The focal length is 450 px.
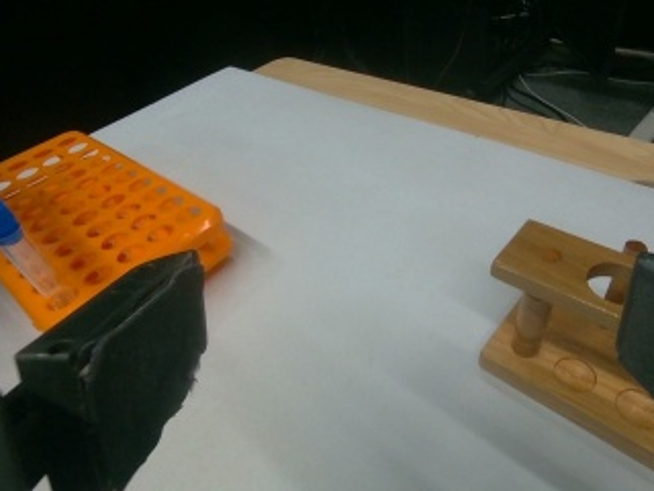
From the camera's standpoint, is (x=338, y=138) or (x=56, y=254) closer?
(x=56, y=254)

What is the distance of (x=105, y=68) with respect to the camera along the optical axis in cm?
113.3

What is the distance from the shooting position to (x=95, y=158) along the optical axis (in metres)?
0.398

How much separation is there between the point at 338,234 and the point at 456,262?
3.70 inches

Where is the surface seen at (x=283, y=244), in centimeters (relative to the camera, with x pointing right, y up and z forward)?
(-3.3, 0.1, 34.8)

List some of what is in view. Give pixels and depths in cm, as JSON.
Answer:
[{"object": "wooden rack", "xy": [567, 326], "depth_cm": 23.2}]

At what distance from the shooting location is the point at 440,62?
4.935 ft

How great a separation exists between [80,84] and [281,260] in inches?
40.27

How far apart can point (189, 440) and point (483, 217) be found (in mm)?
245

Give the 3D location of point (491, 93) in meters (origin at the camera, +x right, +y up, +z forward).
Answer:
(0.646, 0.598, 1.689)

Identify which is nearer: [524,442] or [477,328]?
[524,442]

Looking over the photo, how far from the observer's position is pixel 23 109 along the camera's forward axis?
40.66 inches

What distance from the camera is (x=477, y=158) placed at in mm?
385

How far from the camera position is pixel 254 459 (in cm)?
23.0

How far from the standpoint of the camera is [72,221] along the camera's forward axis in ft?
1.088

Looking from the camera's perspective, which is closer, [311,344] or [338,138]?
[311,344]

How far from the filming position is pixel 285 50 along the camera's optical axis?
1.557 m

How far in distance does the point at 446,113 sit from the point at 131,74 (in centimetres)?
99.1
